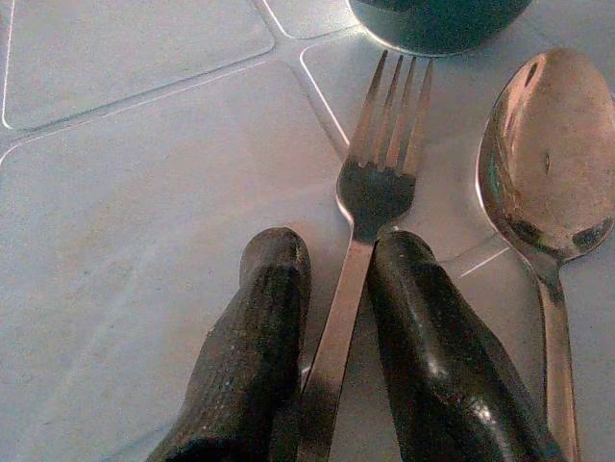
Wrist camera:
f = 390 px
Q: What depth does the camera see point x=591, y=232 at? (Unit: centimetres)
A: approximately 10.3 cm
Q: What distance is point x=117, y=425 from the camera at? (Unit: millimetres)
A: approximately 84 mm
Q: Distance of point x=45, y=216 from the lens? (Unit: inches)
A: approximately 4.2 in
